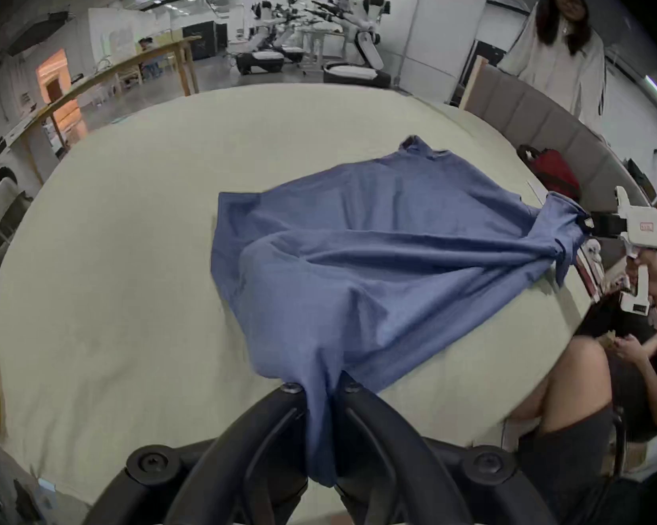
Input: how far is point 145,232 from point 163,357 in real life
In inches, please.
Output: 7.5
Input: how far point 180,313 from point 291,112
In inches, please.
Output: 22.2
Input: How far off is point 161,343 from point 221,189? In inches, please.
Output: 9.4
